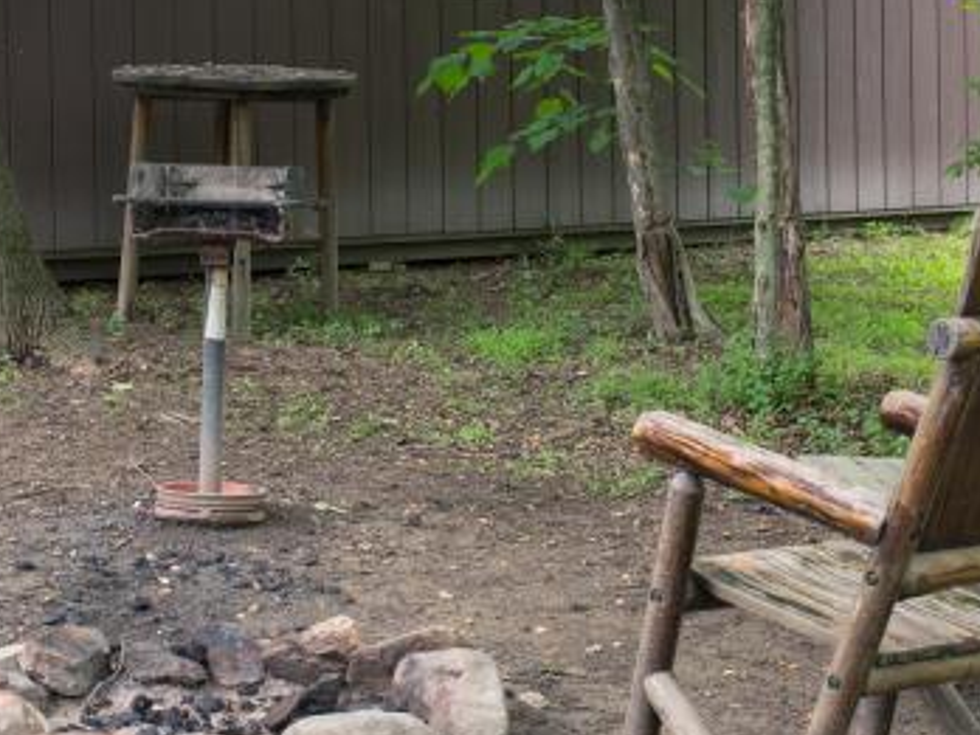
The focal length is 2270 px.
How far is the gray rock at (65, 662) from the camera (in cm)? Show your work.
Endpoints: (25, 655), (118, 655)
Real size ≈ 20.3 cm
Apparent size = 118 - 25 = 93 px
Distance = focal length × real size / apparent size = 2270 × 20.3 / 93 = 495.5 cm
